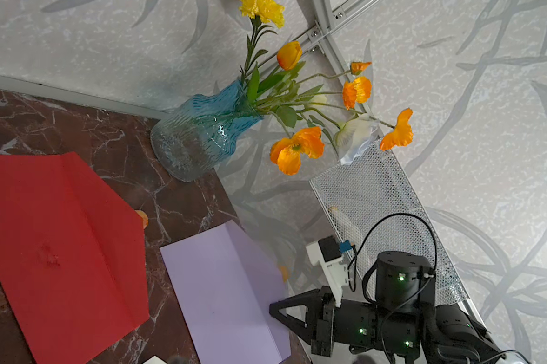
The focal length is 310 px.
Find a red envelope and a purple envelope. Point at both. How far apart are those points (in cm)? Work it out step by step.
Red envelope: at (61, 232), depth ≈ 34.8 cm
Purple envelope: at (225, 276), depth ≈ 59.6 cm
Difference in the image plane ≈ 18.1 cm
Depth difference = 59.6 - 34.8 = 24.8 cm
Total distance = √(difference in the image plane² + depth difference²) = √(18.1² + 24.8²) = 30.7 cm
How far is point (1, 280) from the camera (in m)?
0.278
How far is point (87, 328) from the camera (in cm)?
32.5
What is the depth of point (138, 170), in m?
0.517
